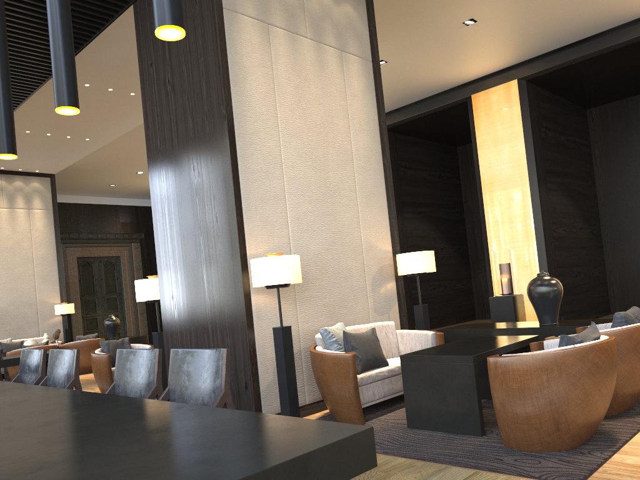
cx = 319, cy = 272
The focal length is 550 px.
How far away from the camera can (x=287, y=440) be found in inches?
49.2

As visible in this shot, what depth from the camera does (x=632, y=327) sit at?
11.8 feet

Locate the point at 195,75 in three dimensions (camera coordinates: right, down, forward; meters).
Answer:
(-1.04, -1.64, 4.61)

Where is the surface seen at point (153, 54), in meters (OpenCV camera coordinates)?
(-1.52, -1.99, 5.05)

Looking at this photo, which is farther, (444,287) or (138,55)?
(444,287)

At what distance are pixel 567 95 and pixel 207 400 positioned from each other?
32.3 ft

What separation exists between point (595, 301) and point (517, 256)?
2.38m

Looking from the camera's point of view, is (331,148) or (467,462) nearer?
(467,462)

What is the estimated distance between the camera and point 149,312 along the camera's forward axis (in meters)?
16.7

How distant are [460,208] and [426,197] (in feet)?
4.70

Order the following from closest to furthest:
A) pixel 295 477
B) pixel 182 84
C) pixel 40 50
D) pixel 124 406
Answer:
pixel 295 477 < pixel 124 406 < pixel 182 84 < pixel 40 50

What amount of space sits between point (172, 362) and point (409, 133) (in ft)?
32.2

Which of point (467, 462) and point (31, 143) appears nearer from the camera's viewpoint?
point (467, 462)

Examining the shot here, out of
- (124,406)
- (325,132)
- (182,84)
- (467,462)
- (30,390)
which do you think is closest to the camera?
(124,406)

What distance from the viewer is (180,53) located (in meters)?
4.75

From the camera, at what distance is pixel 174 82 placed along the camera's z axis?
484 cm

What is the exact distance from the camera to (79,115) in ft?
28.6

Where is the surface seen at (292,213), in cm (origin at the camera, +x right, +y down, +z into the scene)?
(-24, -51, 479)

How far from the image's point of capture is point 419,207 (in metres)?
11.8

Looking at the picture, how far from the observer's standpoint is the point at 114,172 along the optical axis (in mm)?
13293

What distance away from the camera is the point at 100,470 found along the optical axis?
3.80ft

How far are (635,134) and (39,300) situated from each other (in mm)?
12395

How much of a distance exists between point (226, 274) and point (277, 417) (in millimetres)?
3031
